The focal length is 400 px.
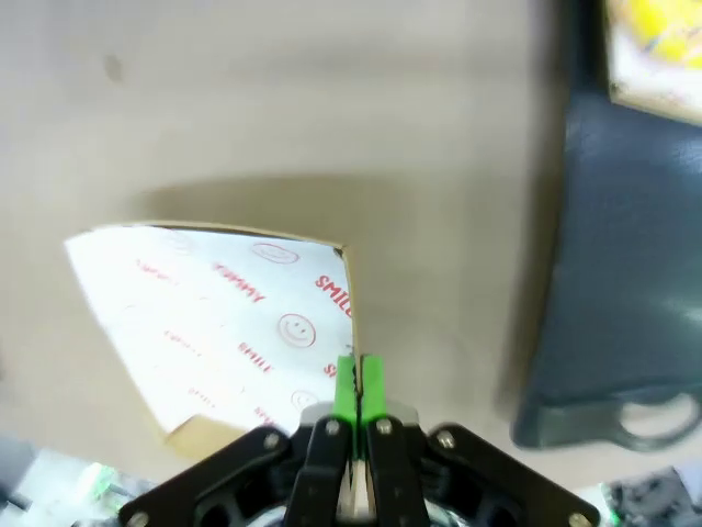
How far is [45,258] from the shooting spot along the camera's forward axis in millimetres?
229

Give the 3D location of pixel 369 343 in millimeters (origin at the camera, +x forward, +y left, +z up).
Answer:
(237, -10, -42)

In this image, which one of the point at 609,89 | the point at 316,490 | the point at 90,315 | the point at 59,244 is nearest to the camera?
the point at 316,490

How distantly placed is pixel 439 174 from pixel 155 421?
0.287m

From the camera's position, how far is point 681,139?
16.2 cm

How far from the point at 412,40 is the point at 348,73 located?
35 mm

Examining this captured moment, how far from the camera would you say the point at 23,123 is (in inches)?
7.33

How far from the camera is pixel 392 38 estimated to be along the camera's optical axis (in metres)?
0.164

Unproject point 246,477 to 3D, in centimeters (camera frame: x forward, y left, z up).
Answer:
(8.4, 2.5, -4.9)

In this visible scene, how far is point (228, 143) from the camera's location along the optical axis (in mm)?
191

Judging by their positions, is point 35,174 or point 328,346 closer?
point 328,346

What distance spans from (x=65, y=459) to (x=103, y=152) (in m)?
0.577

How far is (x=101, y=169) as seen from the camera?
0.655ft

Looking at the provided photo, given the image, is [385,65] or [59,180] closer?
[385,65]

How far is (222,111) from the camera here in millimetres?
184

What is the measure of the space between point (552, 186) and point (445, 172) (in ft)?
0.195

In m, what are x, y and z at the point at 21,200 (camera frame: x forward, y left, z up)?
(0.211, 0.237, 0.052)

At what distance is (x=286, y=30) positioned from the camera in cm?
16.4

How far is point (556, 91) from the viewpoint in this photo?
16.8cm

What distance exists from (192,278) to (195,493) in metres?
0.101

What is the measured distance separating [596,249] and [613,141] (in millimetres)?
62

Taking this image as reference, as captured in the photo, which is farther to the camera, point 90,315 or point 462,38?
point 90,315

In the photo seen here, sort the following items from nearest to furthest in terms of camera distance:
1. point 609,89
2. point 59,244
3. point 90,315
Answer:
point 609,89 < point 59,244 < point 90,315
